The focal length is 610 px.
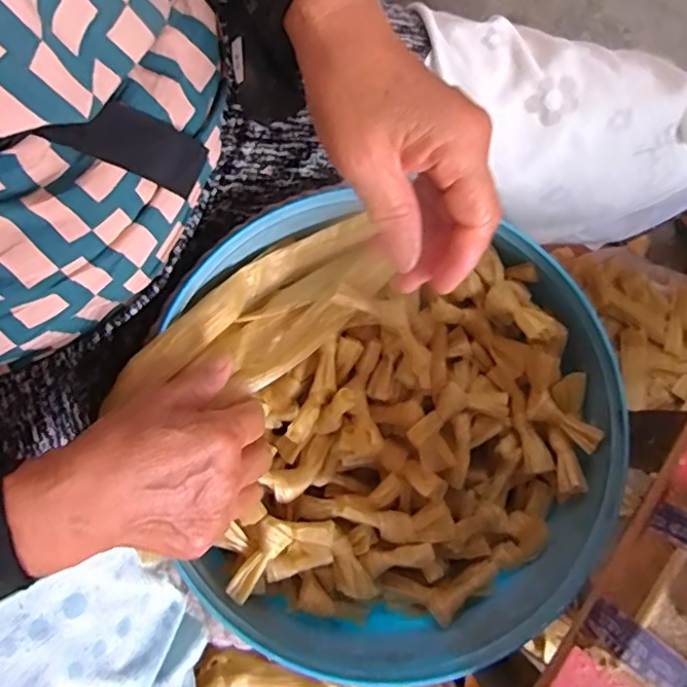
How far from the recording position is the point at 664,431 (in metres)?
0.388

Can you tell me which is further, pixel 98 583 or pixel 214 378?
pixel 98 583

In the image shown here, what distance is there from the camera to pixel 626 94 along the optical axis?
0.430 metres

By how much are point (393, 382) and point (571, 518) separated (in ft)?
0.470

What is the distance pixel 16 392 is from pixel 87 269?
0.118 metres

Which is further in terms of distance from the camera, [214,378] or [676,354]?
[676,354]

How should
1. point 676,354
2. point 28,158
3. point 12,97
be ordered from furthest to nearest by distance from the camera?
point 676,354 → point 28,158 → point 12,97

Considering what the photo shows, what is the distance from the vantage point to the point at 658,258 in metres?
0.772

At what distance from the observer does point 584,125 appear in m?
0.434

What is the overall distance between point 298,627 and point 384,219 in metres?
0.282

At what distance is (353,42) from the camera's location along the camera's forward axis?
25.7 centimetres

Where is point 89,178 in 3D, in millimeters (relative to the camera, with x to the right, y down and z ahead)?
(-124, -81, 283)

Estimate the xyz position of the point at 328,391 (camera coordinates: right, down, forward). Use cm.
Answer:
(-1.1, 3.1, 41.9)

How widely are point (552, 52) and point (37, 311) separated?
37.7 cm

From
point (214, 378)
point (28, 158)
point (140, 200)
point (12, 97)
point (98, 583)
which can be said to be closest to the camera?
point (12, 97)

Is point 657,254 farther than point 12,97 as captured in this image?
Yes

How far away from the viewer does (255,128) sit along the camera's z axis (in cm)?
39.6

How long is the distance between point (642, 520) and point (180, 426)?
0.231m

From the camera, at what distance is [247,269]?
16.64 inches

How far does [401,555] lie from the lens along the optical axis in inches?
16.57

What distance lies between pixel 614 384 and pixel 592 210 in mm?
180

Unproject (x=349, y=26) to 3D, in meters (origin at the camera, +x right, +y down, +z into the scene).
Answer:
(0.002, -0.140, 0.259)

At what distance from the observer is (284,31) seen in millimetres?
278
